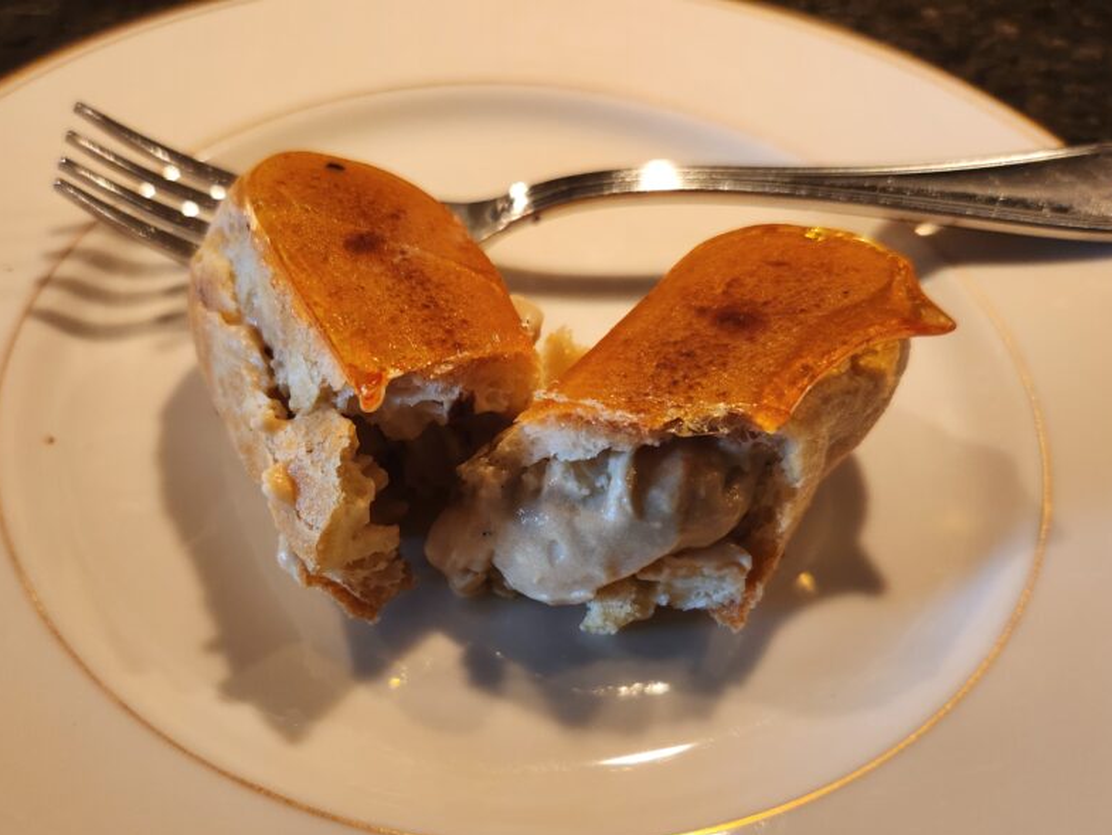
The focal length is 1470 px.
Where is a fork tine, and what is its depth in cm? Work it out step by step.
Location: (155, 148)
Edge pixels: (72, 107), (230, 185)
Apparent size = sqrt((230 - 72)^2 + (185 - 107)^2) = 176 px
Physical size ≈ 3.2 cm
Distance from the camera = focal length * physical size / apparent size = 1470 * 3.2 / 176 = 26.7 cm
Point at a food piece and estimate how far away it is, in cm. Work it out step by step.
Location: (691, 430)
Edge pixels: (462, 591), (905, 260)
Apparent size = sqrt((905 - 462)^2 + (591 - 260)^2) = 553 px
Physical size ≈ 8.0 cm
Distance from the camera = focal length * physical size / apparent size = 1470 * 8.0 / 553 = 21.3 cm
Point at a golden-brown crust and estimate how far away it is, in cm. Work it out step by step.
Location: (741, 335)
Edge pixels: (522, 418), (912, 267)
Apparent size = sqrt((912 - 522)^2 + (418 - 267)^2) = 418 px
Physical size ≈ 6.0 cm
Distance from the camera = focal length * physical size / apparent size = 1470 * 6.0 / 418 = 21.1 cm
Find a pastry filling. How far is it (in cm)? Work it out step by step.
Location: (601, 520)
Edge pixels: (427, 552), (754, 491)
Apparent size = sqrt((754 - 427)^2 + (552 - 491)^2) = 333 px
Physical size ≈ 4.8 cm
Distance from the camera = focal length * physical size / apparent size = 1470 * 4.8 / 333 = 21.2 cm
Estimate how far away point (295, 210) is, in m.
0.222
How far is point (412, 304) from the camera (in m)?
0.212
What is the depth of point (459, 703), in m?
0.218
